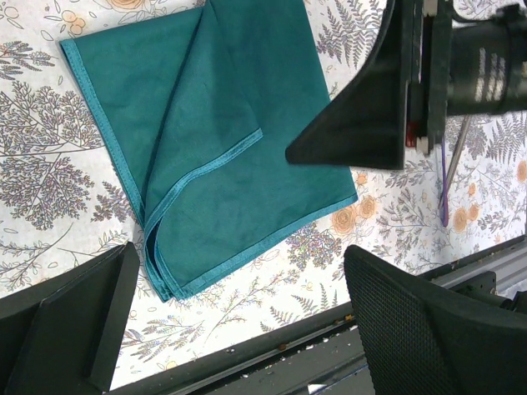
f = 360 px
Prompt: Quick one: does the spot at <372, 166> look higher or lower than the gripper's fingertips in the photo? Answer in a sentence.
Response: In the photo, the spot at <372, 166> appears higher than the gripper's fingertips.

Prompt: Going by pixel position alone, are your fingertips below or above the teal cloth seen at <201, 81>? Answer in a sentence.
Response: In the photo, the fingertips are below the teal cloth seen at <201, 81>.

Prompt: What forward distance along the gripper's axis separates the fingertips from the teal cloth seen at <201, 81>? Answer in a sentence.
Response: The gripper's remaining advance to be level with the teal cloth seen at <201, 81> is 210 mm.

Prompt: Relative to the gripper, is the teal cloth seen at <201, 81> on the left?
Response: yep

